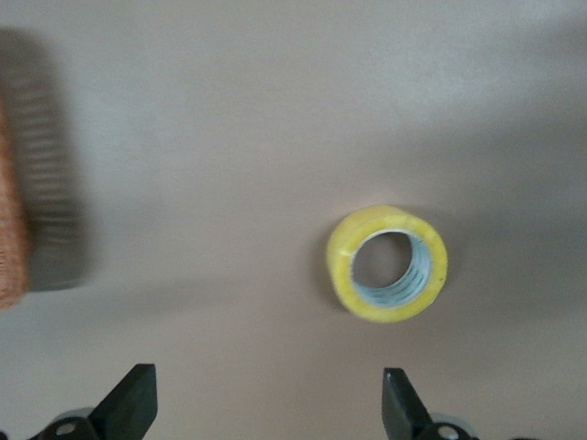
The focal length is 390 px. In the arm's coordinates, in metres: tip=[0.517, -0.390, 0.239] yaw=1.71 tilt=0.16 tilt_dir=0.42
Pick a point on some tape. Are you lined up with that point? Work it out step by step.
Tape: pixel (391, 303)
Where the gripper would land: (273, 246)
Gap right in the picture ~ 0.118 m
Gap up in the picture ~ -0.054 m
Picture right, in the arm's axes = (cos(yaw), sin(yaw)) = (cos(1.71), sin(1.71)) = (-0.139, 0.990)
Picture up, in the arm's axes = (-sin(yaw), cos(yaw)) = (-0.990, -0.139)
Move = gap right * picture right + gap up * picture up = 0.118 * (-0.139, 0.990) + (-0.054) * (-0.990, -0.139) = (0.037, 0.124) m
New position = tip + move = (0.517, -0.390) + (0.037, 0.124) = (0.554, -0.266) m
Distance to move = sqrt(0.037**2 + 0.124**2) = 0.129 m
Lined up (within 0.02 m)? 0.129 >= 0.02, so no
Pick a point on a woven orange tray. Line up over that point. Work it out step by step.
Woven orange tray: pixel (0, 242)
Where the gripper would land: (273, 246)
Gap right in the picture ~ -0.229 m
Gap up in the picture ~ 0.027 m
Picture right, in the arm's axes = (cos(yaw), sin(yaw)) = (cos(1.71), sin(1.71)) = (-0.139, 0.990)
Picture up, in the arm's axes = (-sin(yaw), cos(yaw)) = (-0.990, -0.139)
Move = gap right * picture right + gap up * picture up = -0.229 * (-0.139, 0.990) + 0.027 * (-0.990, -0.139) = (0.005, -0.230) m
New position = tip + move = (0.517, -0.390) + (0.005, -0.230) = (0.522, -0.620) m
Distance to move = sqrt(0.005**2 + (-0.230)**2) = 0.230 m
Lined up before moving (within 0.02 m)? 0.230 >= 0.02, so no
